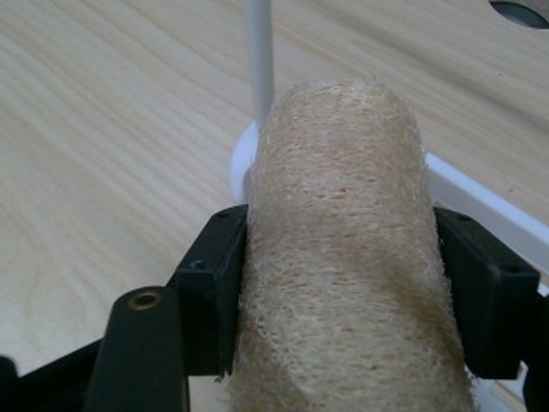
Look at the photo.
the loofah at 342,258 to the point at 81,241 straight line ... 115 mm.
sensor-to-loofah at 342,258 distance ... 62 mm.
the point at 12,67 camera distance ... 183 mm.
